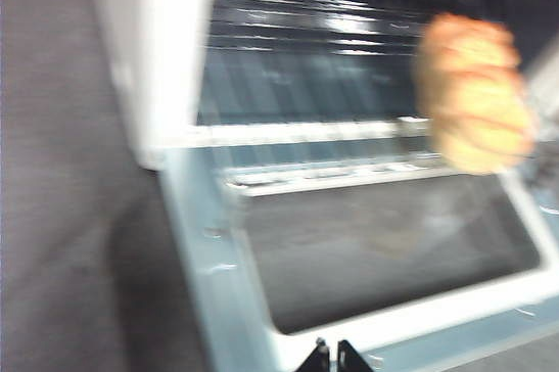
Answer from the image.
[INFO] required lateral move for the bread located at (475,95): right
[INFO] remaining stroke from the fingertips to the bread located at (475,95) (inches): 7.0
